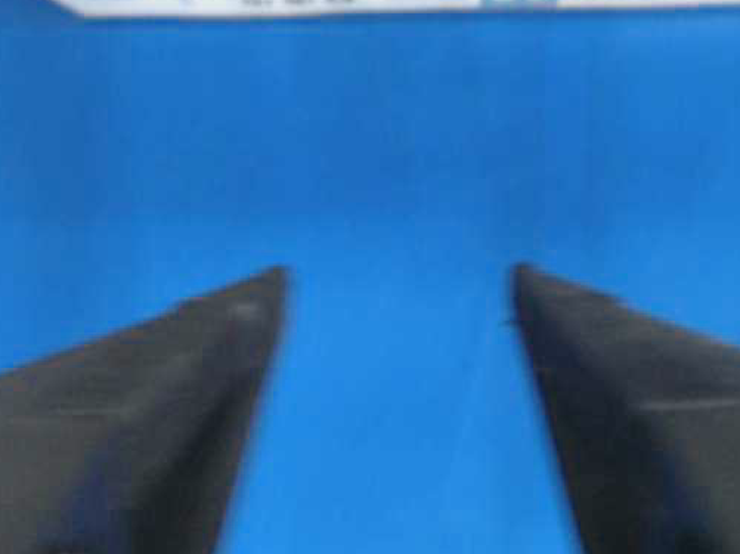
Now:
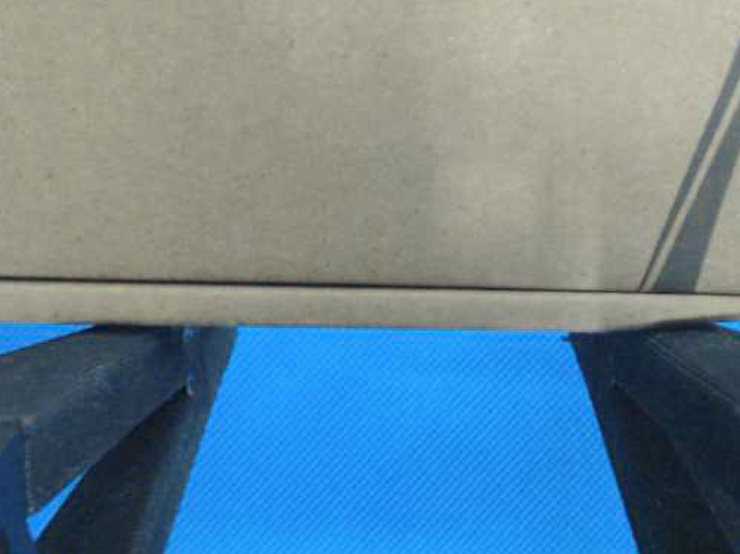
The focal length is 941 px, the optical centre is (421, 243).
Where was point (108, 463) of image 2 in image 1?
on the gripper
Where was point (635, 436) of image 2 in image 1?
on the gripper
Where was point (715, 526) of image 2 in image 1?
on the gripper
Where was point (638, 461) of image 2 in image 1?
on the gripper
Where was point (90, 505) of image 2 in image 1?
on the gripper
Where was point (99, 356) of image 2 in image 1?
on the gripper
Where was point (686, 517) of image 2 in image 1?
on the gripper
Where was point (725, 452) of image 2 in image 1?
on the gripper
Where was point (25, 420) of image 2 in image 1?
on the gripper
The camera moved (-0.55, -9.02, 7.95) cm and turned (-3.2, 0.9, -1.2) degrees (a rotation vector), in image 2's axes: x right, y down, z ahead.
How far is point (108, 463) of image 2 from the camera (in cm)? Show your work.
In image 1: it moves with the camera, so can't triangulate
Depth: about 13.5 cm
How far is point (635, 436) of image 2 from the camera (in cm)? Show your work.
In image 1: it moves with the camera, so can't triangulate
Depth: about 14.0 cm
